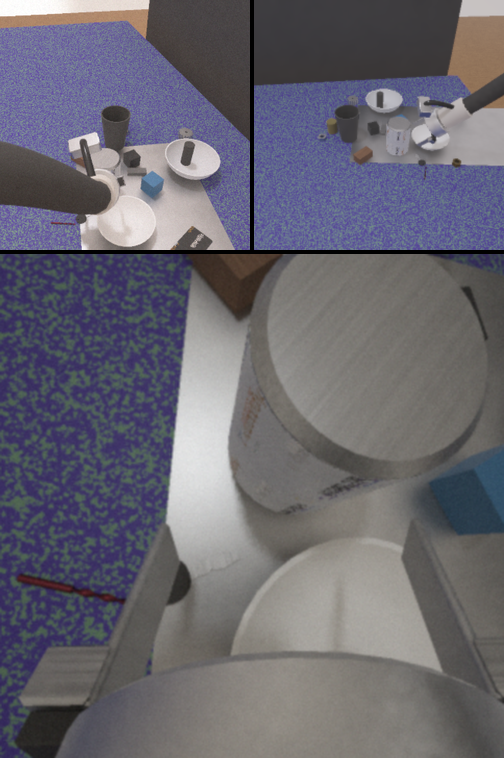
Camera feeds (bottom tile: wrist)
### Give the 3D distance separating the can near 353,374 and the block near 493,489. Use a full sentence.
The estimated distance from the block near 493,489 to the can near 353,374 is 13.2 cm.

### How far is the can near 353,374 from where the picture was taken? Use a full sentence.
The camera sees the can near 353,374 at a depth of 8.9 cm.

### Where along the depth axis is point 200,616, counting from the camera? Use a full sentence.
The depth of point 200,616 is 18.3 cm.

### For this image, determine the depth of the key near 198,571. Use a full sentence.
The range from the camera to the key near 198,571 is 18.3 cm.

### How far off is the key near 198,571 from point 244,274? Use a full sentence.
The distance separating point 244,274 and the key near 198,571 is roughly 15.6 cm.

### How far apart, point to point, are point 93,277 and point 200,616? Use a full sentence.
From point 93,277 to point 200,616 it is 19.2 cm.

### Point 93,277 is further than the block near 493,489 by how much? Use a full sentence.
In this image, point 93,277 is behind the block near 493,489 by roughly 2.9 cm.

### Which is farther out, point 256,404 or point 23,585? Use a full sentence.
Looking at point 256,404 and point 23,585, the one further back is point 23,585.

